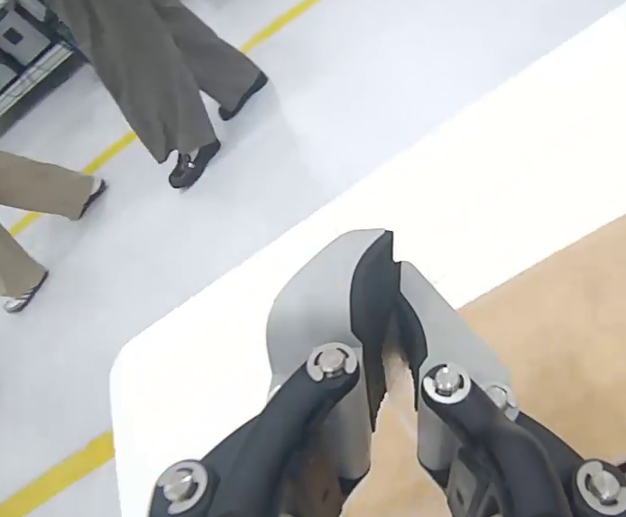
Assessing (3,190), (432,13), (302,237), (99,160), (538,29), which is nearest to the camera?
(302,237)

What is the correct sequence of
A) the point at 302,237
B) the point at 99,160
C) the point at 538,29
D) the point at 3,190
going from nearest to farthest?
the point at 302,237
the point at 538,29
the point at 3,190
the point at 99,160

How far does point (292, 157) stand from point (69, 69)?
2164 millimetres

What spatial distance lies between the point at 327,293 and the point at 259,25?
7.649ft

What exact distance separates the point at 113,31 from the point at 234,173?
575 mm

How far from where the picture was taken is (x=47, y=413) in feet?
5.388

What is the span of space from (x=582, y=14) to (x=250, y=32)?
1488mm

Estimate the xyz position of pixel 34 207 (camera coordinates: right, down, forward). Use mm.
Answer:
(-1136, -207, 1959)

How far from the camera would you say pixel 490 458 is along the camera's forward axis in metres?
0.072

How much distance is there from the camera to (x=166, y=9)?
1.516 meters

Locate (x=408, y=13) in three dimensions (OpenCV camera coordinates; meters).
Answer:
(0.369, -0.968, 1.666)

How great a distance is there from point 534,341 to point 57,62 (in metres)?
3.277

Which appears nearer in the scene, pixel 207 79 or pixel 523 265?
pixel 523 265

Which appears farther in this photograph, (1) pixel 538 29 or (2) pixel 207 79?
(2) pixel 207 79

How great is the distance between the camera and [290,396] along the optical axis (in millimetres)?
89

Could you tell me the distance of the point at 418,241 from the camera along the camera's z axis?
0.493 m

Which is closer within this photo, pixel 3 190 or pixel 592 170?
pixel 592 170

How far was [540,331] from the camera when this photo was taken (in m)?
0.234

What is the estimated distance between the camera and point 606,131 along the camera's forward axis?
1.407ft

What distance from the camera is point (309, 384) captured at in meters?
0.090

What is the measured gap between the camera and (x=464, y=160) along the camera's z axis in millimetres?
508

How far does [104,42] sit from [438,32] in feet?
3.625

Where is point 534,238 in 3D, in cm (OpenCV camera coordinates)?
(23.1, -2.1, 42.3)
